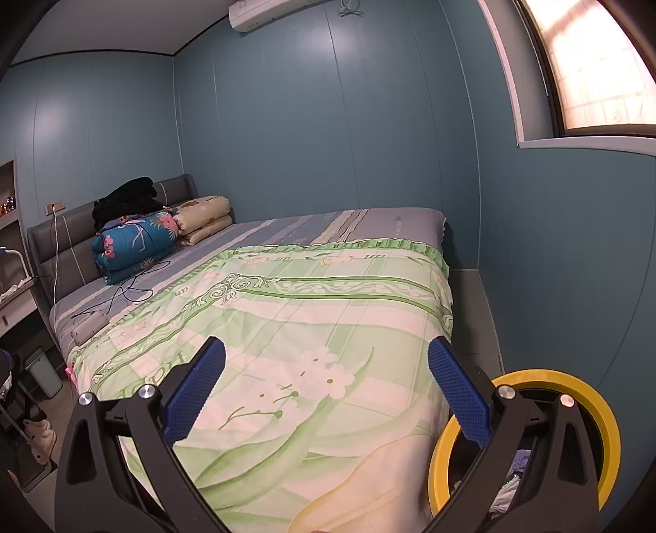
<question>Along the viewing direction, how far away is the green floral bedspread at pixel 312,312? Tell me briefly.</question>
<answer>57 cm from the camera.</answer>
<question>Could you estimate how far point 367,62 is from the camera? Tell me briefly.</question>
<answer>About 130 cm.</answer>
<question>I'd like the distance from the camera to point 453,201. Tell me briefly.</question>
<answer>150 cm.</answer>
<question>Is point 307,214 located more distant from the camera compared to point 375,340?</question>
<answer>Yes</answer>
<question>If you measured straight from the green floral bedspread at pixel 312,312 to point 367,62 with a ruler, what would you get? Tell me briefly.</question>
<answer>About 171 cm, straight-line.</answer>
